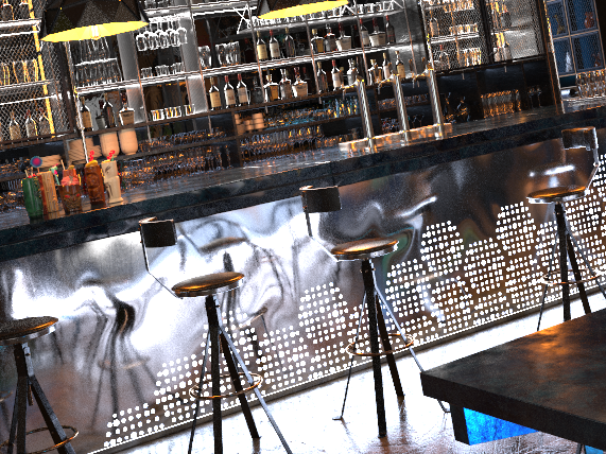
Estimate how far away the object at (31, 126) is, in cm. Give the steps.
Endpoints: (27, 109), (33, 139)
Real size ~ 24.1 cm
Size in the image = sqrt((33 - 27)**2 + (139 - 109)**2) = 31 px
Focal length ~ 940 px
Depth = focal length * real size / size in the image = 940 * 24.1 / 31 = 730.8 cm
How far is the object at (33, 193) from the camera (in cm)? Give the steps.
Endpoints: (27, 172), (35, 218)
Real size ~ 22.6 cm
Size in the image = sqrt((35 - 27)**2 + (218 - 172)**2) = 47 px
Depth = focal length * real size / size in the image = 940 * 22.6 / 47 = 452.0 cm
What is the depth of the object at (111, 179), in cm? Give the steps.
Endpoints: (110, 151), (118, 201)
Real size ~ 25.6 cm
Size in the image = sqrt((118 - 110)**2 + (201 - 151)**2) = 51 px
Depth = focal length * real size / size in the image = 940 * 25.6 / 51 = 471.8 cm
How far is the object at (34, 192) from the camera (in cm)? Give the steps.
Endpoints: (30, 171), (38, 218)
Real size ~ 23.8 cm
Size in the image = sqrt((38 - 30)**2 + (218 - 171)**2) = 48 px
Depth = focal length * real size / size in the image = 940 * 23.8 / 48 = 466.1 cm
